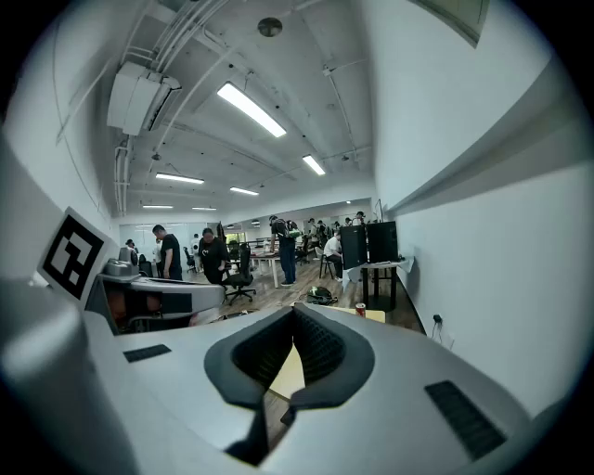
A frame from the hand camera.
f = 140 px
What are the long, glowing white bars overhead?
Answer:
They are ceiling lights.
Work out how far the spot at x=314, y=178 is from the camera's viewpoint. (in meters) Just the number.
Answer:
5.10
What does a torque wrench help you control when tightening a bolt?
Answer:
How much twisting force is applied
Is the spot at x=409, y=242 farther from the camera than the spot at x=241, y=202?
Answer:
No
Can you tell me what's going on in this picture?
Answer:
A wide, round-edged view past a gripper's dark jaws shows a white-walled workshop or office where several people are standing around among desks and chairs.
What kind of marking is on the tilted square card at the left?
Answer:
A blocky black-and-white marker pattern
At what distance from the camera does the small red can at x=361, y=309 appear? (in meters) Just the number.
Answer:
0.62
